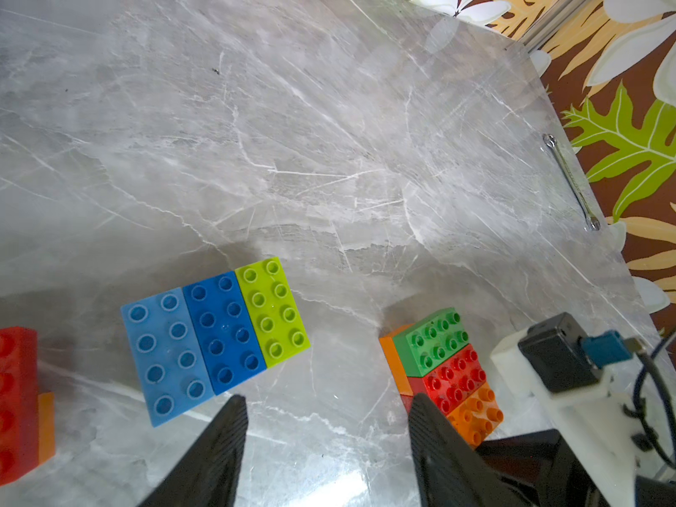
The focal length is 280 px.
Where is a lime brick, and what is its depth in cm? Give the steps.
Pixel: (277, 324)
Endpoints: (251, 319), (295, 303)
Span in pixels = sqrt((295 - 251)**2 + (319 - 303)**2) = 47 px
Real span ~ 3.0 cm
Distance = focal length * real span / span in pixels = 280 * 3.0 / 47 = 17.9 cm
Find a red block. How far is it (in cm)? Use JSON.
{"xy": [455, 379], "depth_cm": 23.0}
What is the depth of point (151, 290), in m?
0.20
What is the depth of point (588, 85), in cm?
57.6
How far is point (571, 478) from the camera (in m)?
0.17
